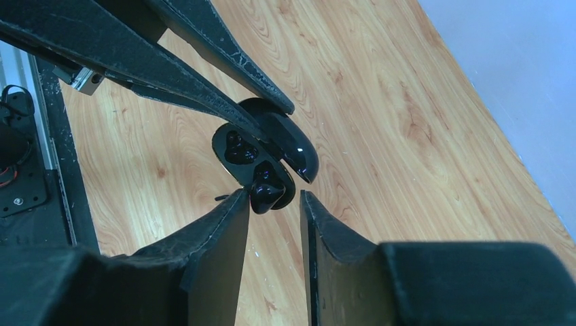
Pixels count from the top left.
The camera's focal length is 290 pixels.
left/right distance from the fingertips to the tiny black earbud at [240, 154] 0.017m to the left.
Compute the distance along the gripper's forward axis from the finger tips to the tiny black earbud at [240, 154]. Approximately 0.016m.
